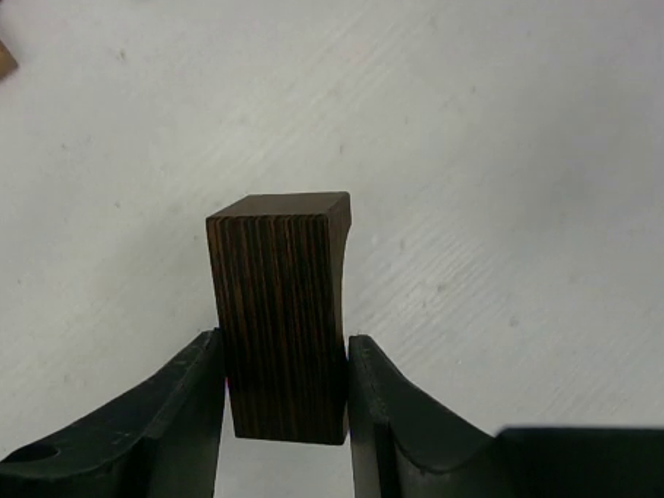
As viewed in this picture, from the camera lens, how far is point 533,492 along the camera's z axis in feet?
0.107

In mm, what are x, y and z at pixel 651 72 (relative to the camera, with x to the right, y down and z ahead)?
(142, -78, 259)

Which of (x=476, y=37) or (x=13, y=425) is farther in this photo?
(x=476, y=37)

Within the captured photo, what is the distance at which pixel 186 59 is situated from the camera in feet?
0.775

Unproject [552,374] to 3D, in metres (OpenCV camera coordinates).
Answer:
(0.096, 0.055, 0.247)

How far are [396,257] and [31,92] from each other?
0.163 metres

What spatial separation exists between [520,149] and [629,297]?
0.081 meters

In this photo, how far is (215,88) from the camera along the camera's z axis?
0.778ft

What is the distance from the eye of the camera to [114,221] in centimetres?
22.9

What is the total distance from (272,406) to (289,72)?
0.152 metres

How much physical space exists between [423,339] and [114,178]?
0.473 feet

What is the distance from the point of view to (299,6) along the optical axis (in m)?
0.243

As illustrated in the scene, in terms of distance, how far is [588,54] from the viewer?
0.840 feet

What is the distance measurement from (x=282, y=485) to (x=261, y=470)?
11 mm

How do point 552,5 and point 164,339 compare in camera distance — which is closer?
point 164,339

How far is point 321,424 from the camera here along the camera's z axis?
0.455 feet

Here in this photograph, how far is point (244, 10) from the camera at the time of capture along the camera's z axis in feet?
0.787

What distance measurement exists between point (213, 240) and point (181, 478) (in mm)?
57

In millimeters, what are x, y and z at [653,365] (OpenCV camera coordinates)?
(143, 52, 253)

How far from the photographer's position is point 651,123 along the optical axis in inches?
10.18
